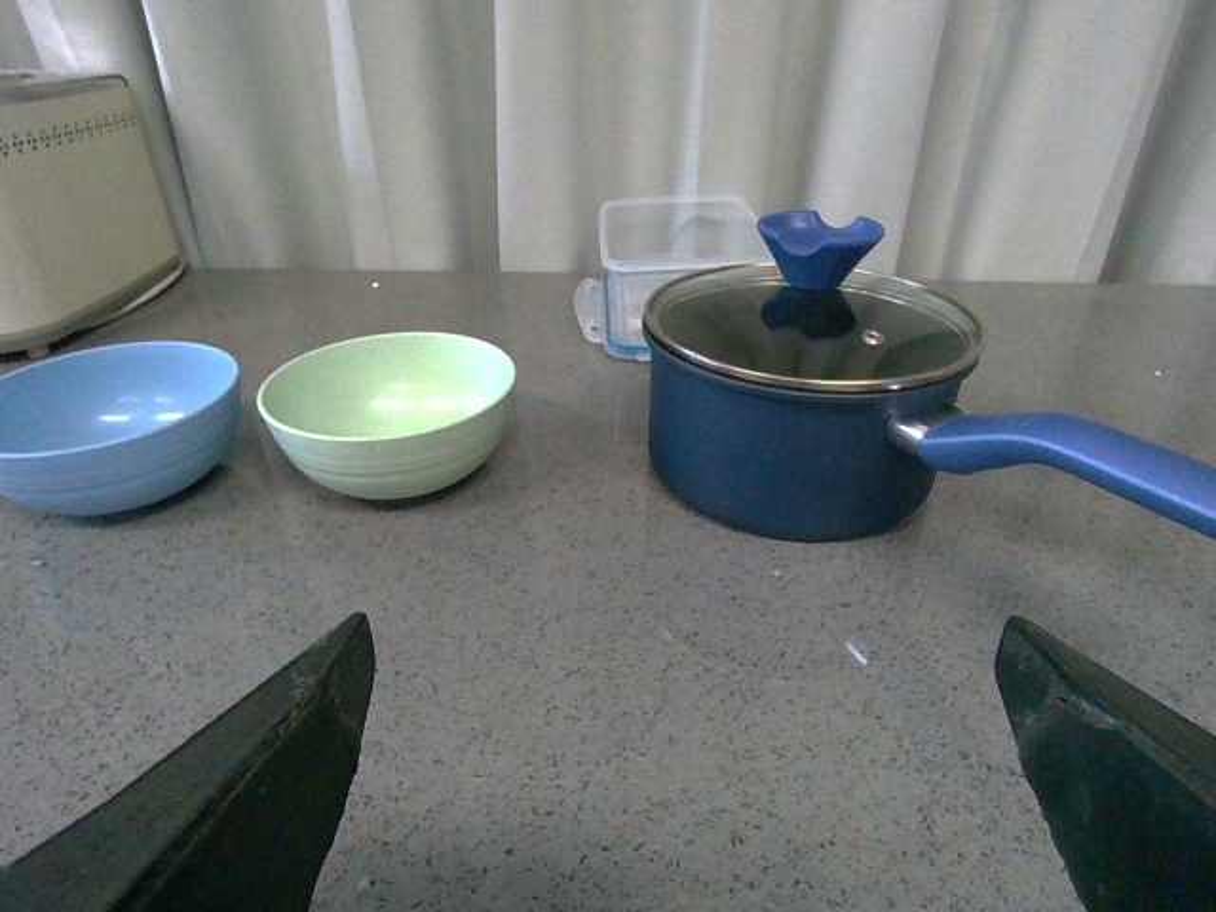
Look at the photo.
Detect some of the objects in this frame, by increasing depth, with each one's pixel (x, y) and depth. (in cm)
1. blue pot with lid: [808, 394], 32.1 cm
2. light blue bowl: [120, 428], 43.6 cm
3. light green bowl: [399, 415], 45.2 cm
4. beige toaster: [88, 236], 60.1 cm
5. white curtain: [990, 139], 69.5 cm
6. clear plastic container: [645, 244], 73.0 cm

